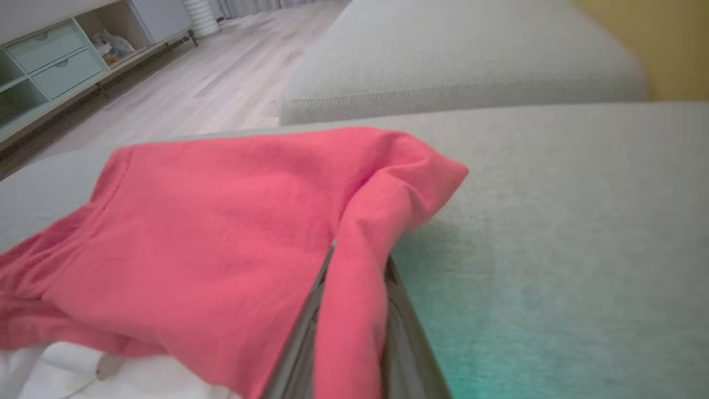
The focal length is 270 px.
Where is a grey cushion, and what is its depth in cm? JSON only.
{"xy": [410, 56], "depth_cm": 40.5}
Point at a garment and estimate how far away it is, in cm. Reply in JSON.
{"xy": [170, 272], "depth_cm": 10.8}
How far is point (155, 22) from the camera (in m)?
1.970
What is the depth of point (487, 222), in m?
0.147
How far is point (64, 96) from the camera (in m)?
1.479
